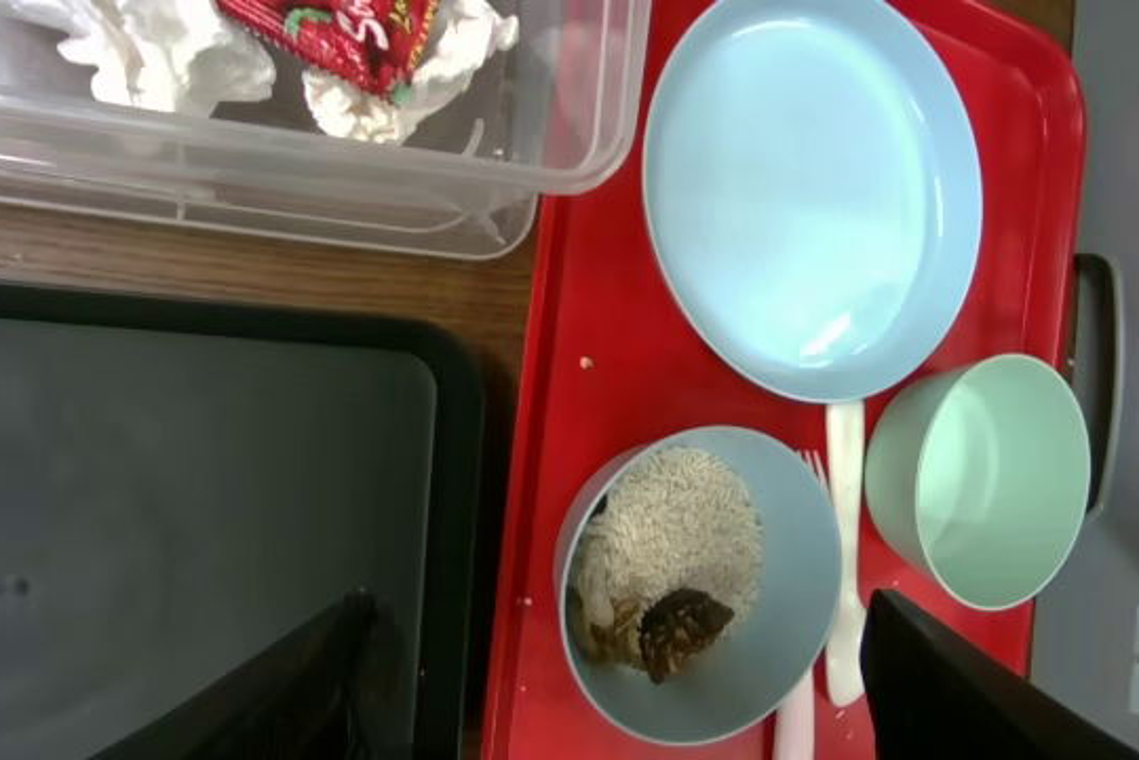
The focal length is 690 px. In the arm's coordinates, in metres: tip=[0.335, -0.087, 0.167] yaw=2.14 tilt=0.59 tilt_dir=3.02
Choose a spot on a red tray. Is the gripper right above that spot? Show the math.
Red tray: pixel (657, 389)
Spot straight below the gripper: (455, 471)
Gap right in the picture ~ 0.087 m
Gap up in the picture ~ 0.029 m
Picture right, in the arm's axes = (cos(yaw), sin(yaw)) = (cos(2.14), sin(2.14)) = (-0.539, 0.842)
Picture up, in the arm's axes = (-sin(yaw), cos(yaw)) = (-0.842, -0.539)
Move = gap right * picture right + gap up * picture up = 0.087 * (-0.539, 0.842) + 0.029 * (-0.842, -0.539) = (-0.071, 0.058) m
Goal = tip + move = (0.335, -0.087) + (-0.071, 0.058) = (0.264, -0.029) m
Distance to move = sqrt((-0.071)**2 + 0.058**2) = 0.092 m
Lined up (within 0.02 m)? 0.092 >= 0.02, so no
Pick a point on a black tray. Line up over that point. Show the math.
Black tray: pixel (28, 328)
Spot straight below the gripper: (455, 471)
Gap right in the picture ~ -0.124 m
Gap up in the picture ~ 0.047 m
Picture right, in the arm's axes = (cos(yaw), sin(yaw)) = (cos(2.14), sin(2.14)) = (-0.539, 0.842)
Picture up, in the arm's axes = (-sin(yaw), cos(yaw)) = (-0.842, -0.539)
Move = gap right * picture right + gap up * picture up = -0.124 * (-0.539, 0.842) + 0.047 * (-0.842, -0.539) = (0.027, -0.130) m
Goal = tip + move = (0.335, -0.087) + (0.027, -0.130) = (0.362, -0.217) m
Distance to move = sqrt(0.027**2 + (-0.130)**2) = 0.133 m
Lined up already (within 0.02 m)? 0.133 >= 0.02, so no
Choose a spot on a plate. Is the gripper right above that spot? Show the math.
Plate: pixel (815, 176)
Spot straight below the gripper: (455, 471)
Gap right in the picture ~ 0.167 m
Gap up in the picture ~ 0.127 m
Picture right, in the arm's axes = (cos(yaw), sin(yaw)) = (cos(2.14), sin(2.14)) = (-0.539, 0.842)
Picture up, in the arm's axes = (-sin(yaw), cos(yaw)) = (-0.842, -0.539)
Move = gap right * picture right + gap up * picture up = 0.167 * (-0.539, 0.842) + 0.127 * (-0.842, -0.539) = (-0.197, 0.072) m
Goal = tip + move = (0.335, -0.087) + (-0.197, 0.072) = (0.138, -0.015) m
Distance to move = sqrt((-0.197)**2 + 0.072**2) = 0.210 m
Lined up (within 0.02 m)? 0.210 >= 0.02, so no
